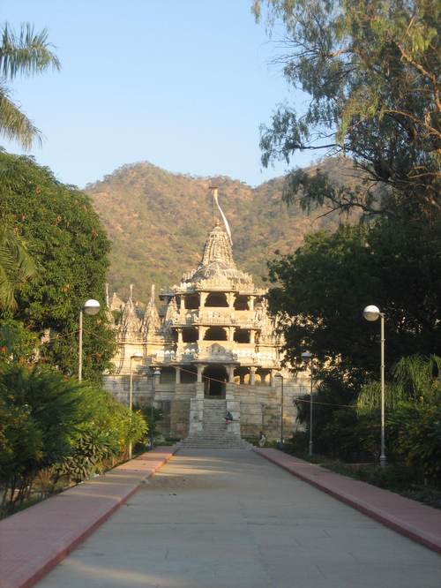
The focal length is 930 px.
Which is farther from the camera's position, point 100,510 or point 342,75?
point 342,75

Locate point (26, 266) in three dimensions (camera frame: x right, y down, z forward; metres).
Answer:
(-4.27, -0.61, 20.38)

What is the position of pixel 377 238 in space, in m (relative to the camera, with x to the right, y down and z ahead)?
(5.36, -1.88, 31.61)

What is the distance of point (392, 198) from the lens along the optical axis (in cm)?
3020

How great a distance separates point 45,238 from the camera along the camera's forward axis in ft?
114

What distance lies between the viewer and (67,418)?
701 inches

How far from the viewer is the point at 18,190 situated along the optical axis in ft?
114

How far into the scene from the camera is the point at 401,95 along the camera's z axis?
1043 inches

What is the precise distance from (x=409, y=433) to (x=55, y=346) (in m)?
20.5

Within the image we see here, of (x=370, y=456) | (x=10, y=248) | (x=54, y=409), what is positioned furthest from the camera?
(x=370, y=456)

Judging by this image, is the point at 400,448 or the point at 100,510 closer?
the point at 100,510

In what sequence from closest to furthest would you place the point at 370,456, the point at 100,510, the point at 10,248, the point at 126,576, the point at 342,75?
the point at 126,576 < the point at 100,510 < the point at 10,248 < the point at 342,75 < the point at 370,456

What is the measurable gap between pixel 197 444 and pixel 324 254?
64.7 feet

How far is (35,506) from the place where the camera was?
49.9 ft

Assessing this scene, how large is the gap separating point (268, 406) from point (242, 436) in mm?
3361

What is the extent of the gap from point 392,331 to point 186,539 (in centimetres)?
2208

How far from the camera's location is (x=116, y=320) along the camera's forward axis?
70.1m

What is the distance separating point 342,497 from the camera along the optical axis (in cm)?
1764

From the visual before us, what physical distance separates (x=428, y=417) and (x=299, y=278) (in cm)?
2253

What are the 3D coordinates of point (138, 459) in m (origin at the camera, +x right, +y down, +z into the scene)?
(-3.02, 6.06, 34.00)

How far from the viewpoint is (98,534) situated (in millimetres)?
12188

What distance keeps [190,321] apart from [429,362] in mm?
39032
